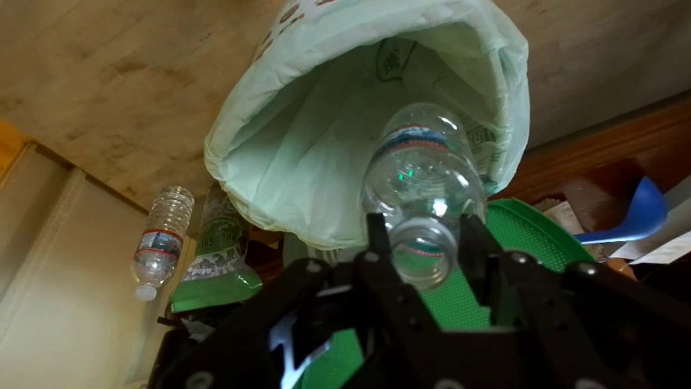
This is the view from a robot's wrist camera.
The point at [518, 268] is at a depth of 120 millimetres.
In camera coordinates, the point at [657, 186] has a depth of 499 millimetres.
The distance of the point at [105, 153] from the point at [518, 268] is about 671 millimetres.
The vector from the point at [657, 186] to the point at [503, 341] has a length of 539 millimetres.
